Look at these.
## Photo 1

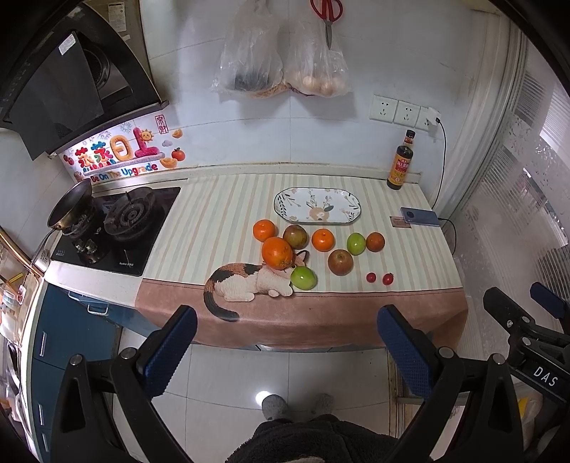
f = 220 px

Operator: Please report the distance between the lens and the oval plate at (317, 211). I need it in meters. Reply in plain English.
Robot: Looking through the camera, the oval plate at (317, 211) is about 0.681 meters away.
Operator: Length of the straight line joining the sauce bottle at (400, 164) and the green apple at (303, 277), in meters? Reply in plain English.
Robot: The distance from the sauce bottle at (400, 164) to the green apple at (303, 277) is 0.540 meters.
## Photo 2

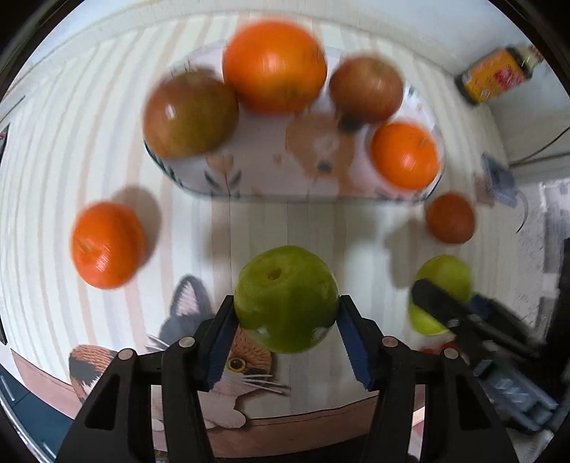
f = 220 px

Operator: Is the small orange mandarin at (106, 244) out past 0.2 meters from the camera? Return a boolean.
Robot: False
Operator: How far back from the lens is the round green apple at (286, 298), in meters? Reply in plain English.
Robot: The round green apple at (286, 298) is at a depth of 0.092 meters.
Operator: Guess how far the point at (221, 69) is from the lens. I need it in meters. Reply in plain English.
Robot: The point at (221, 69) appears at a camera distance of 0.171 meters.
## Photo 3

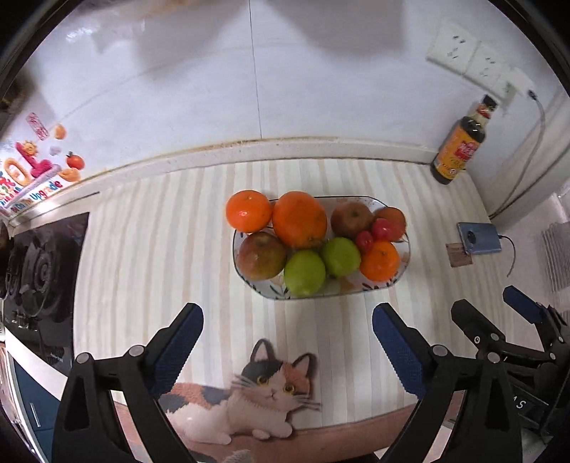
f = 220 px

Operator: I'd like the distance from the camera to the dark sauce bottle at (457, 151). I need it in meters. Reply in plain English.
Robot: Measured from the camera, the dark sauce bottle at (457, 151) is 0.313 meters away.
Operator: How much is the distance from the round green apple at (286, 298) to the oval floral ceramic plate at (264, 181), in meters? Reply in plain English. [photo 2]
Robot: The direct distance between the round green apple at (286, 298) and the oval floral ceramic plate at (264, 181) works out to 0.112 meters.
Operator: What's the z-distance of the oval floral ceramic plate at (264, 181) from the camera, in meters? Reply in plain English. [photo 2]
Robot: The camera is separated from the oval floral ceramic plate at (264, 181) by 0.174 meters.
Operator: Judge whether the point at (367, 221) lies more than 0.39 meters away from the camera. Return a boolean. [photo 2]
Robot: False
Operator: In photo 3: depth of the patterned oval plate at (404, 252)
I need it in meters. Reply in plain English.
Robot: The depth of the patterned oval plate at (404, 252) is 0.312 meters.
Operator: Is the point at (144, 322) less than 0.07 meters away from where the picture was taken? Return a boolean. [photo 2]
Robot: False
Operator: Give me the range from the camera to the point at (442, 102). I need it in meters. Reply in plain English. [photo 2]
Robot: The z-distance from the camera to the point at (442, 102) is 0.233 meters.
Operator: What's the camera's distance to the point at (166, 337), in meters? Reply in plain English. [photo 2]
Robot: From the lens, the point at (166, 337) is about 0.166 meters away.
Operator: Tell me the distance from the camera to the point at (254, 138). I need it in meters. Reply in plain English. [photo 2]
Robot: Relative to the camera, the point at (254, 138) sits at a depth of 0.172 meters.
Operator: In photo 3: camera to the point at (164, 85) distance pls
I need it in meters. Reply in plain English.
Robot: The distance from the camera to the point at (164, 85) is 0.228 meters.
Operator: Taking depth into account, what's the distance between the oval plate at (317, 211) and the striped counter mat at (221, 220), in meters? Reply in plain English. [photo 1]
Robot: The distance from the oval plate at (317, 211) to the striped counter mat at (221, 220) is 0.307 meters.
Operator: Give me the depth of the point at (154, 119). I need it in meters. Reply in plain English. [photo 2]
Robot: The depth of the point at (154, 119) is 0.105 meters.
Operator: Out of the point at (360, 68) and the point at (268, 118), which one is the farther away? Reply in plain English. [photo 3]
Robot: Comparing how far the point at (360, 68) and the point at (268, 118) are from the camera, the farther is the point at (268, 118).
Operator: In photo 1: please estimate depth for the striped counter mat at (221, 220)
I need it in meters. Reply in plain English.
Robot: Measured from the camera, the striped counter mat at (221, 220) is 0.673 meters away.
